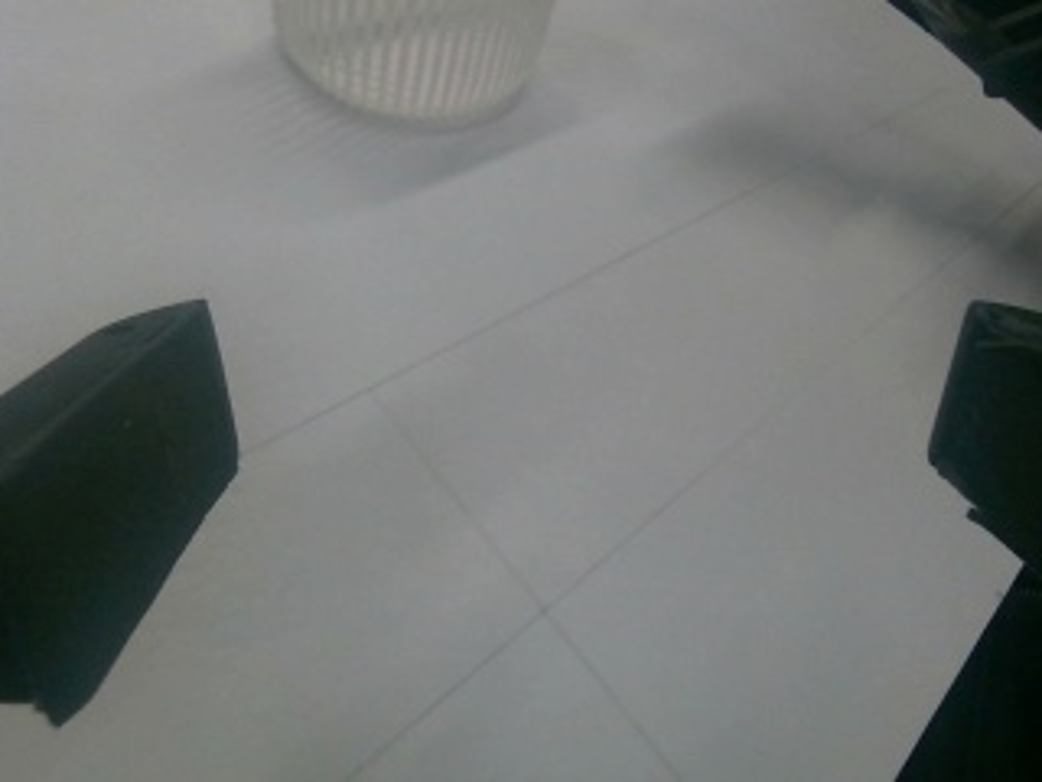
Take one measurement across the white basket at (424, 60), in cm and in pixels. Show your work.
Physical size: about 10.7 cm
Opposite edges: (294, 61), (535, 61)
Apparent size = 535 - 294 = 241 px
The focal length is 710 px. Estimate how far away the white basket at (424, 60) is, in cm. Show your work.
Depth = focal length * physical size / apparent size = 710 * 10.7 / 241 = 31.5 cm
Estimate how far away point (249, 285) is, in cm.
24.8
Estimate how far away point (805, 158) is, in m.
0.399
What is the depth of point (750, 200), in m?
0.362
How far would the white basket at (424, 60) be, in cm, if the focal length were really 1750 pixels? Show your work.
Depth = focal length * physical size / apparent size = 1750 * 10.7 / 241 = 77.7 cm
